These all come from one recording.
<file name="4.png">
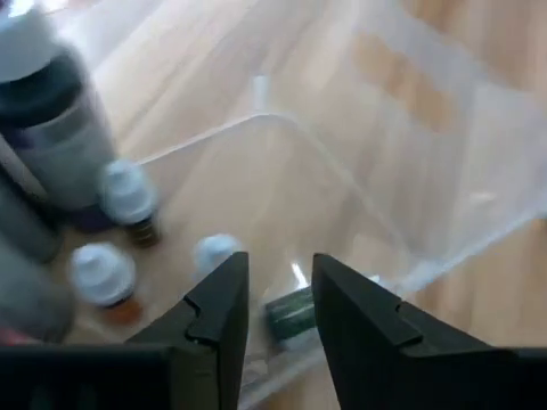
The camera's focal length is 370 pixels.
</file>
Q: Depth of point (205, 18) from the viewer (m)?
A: 0.265 metres
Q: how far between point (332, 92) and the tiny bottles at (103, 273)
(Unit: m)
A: 0.175 metres
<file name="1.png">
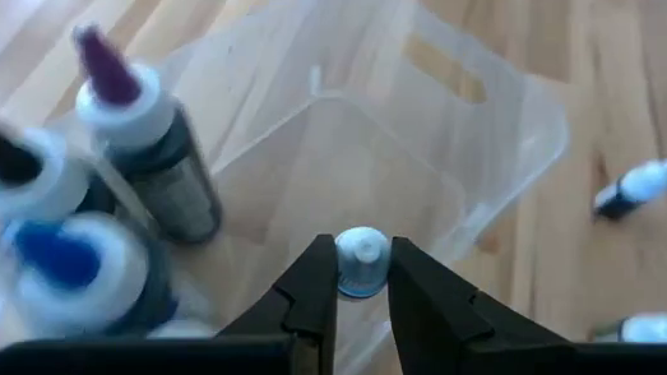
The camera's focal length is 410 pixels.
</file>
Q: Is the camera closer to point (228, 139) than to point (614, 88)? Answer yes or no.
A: yes
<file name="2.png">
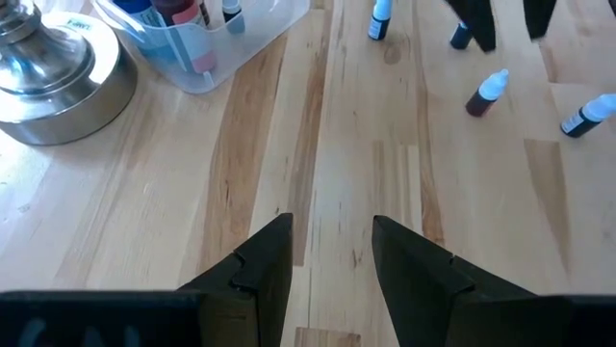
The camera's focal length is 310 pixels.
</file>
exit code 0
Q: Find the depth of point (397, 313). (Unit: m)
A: 0.087 metres
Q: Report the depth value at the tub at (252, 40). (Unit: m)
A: 0.304 metres
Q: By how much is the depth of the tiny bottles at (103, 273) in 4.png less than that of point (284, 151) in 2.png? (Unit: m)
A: 0.155 metres
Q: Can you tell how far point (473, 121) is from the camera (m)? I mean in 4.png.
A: 0.232 metres
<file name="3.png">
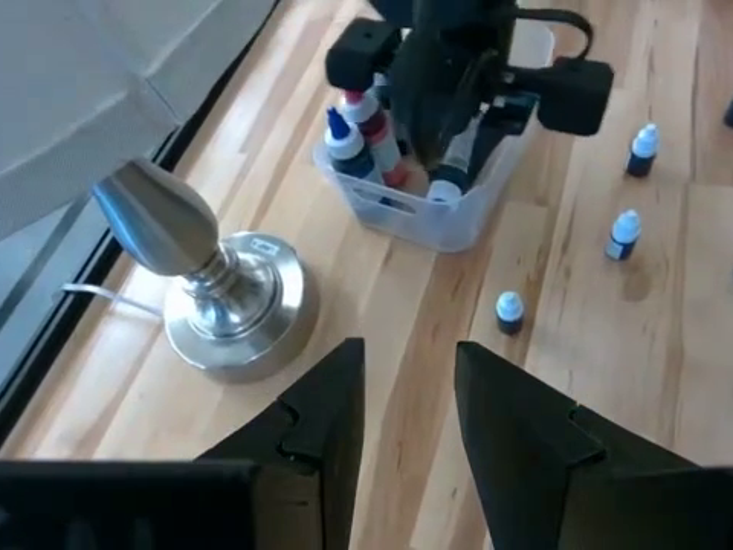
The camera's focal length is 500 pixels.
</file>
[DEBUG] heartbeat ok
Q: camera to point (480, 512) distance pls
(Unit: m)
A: 0.320 metres
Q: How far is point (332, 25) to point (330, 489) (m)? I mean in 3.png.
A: 0.664 metres
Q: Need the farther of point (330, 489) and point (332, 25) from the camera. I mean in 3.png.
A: point (332, 25)
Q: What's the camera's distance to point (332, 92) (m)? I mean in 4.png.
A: 0.234 metres
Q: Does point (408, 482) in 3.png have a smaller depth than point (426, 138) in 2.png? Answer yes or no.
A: no
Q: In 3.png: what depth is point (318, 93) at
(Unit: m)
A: 0.568 metres
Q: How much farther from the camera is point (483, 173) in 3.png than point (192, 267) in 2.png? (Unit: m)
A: 0.150 metres
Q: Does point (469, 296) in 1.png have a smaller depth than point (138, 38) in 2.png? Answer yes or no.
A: yes
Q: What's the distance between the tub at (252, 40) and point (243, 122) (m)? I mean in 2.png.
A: 0.086 metres
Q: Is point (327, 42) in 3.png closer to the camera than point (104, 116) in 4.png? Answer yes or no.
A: no
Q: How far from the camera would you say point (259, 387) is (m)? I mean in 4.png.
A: 0.144 metres
